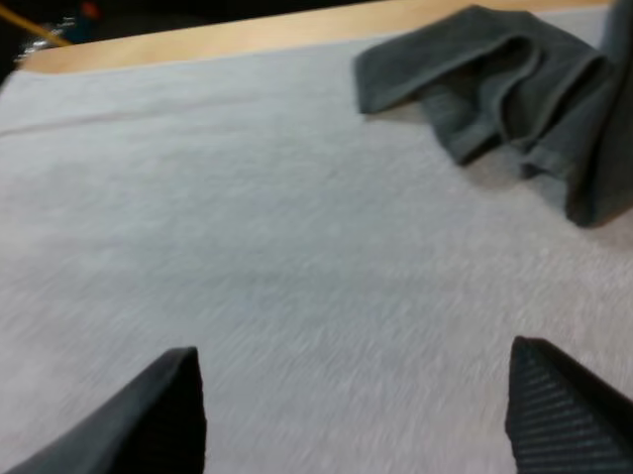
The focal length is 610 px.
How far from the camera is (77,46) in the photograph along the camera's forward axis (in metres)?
0.822

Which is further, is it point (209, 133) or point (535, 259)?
point (209, 133)

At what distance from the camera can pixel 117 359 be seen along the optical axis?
54.6cm

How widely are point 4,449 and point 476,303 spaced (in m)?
0.422

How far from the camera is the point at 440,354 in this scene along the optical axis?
0.433 metres

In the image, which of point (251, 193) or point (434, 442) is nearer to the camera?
point (434, 442)

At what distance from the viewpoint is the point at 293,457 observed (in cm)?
43.6

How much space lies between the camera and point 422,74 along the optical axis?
0.541 metres

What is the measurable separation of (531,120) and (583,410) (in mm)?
406

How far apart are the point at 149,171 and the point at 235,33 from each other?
0.651ft

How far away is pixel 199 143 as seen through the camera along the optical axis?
645 mm

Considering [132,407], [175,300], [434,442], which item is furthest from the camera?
[175,300]

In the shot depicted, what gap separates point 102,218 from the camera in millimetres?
643

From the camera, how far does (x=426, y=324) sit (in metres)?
0.448

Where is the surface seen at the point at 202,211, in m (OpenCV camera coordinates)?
(-0.110, -0.025, 0.595)

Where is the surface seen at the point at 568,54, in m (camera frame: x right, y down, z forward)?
(0.189, -0.137, 0.464)

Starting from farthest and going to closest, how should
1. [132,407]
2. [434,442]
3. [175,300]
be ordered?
[175,300], [434,442], [132,407]

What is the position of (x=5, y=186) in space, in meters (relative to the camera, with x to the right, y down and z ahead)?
(-0.366, -0.060, 0.736)

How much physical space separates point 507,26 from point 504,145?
106 millimetres

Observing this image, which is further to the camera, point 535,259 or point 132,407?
point 535,259

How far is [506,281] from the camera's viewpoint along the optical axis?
0.441 metres

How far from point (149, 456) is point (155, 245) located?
52.6 centimetres

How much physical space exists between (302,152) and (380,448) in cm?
28.4
